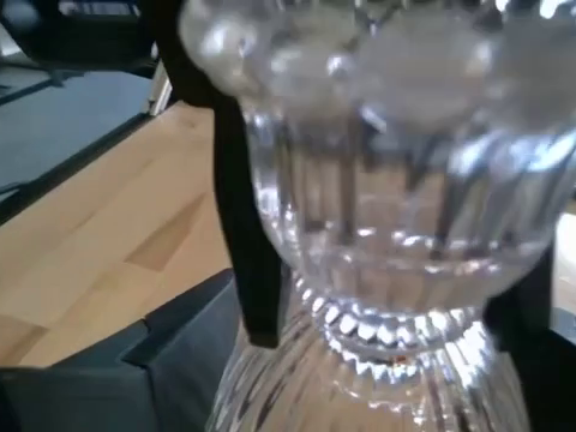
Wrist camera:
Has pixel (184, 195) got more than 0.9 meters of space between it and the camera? No
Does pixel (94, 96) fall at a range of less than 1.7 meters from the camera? No
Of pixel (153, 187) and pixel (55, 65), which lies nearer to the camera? Pixel (55, 65)
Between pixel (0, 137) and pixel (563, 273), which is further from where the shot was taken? Pixel (0, 137)
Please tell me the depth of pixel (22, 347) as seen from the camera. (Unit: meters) Approx. 0.244 meters
